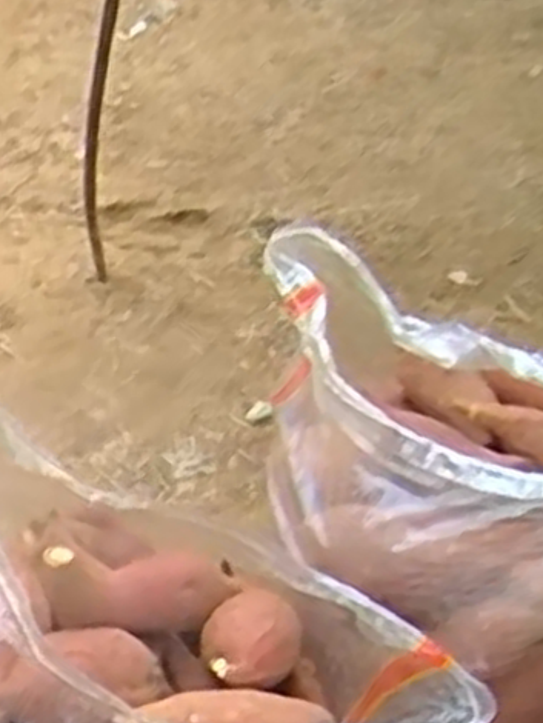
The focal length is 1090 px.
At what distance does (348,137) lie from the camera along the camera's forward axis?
84.23 inches

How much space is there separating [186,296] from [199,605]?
115.6 cm

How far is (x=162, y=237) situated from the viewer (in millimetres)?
1958

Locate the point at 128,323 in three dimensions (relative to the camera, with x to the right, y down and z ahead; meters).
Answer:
(-0.225, -0.058, 1.716)

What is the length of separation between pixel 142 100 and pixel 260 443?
1110mm

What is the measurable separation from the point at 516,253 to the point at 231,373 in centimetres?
56.2

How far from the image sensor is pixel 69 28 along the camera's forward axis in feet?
8.546

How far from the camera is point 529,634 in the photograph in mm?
655

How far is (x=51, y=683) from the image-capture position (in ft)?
1.773

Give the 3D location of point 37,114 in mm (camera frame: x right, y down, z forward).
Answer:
(-494, -514, 2344)

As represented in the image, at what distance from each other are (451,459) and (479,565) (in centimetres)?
6.6

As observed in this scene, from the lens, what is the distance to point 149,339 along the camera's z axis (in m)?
1.705

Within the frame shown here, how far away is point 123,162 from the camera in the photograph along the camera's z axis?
2.178 metres

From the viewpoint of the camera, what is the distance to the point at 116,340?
5.603ft

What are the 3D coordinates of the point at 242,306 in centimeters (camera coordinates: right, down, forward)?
(-4.7, -8.3, 173.1)

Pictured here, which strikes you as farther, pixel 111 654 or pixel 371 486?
pixel 371 486

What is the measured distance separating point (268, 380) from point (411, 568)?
0.987 m

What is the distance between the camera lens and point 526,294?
6.027ft
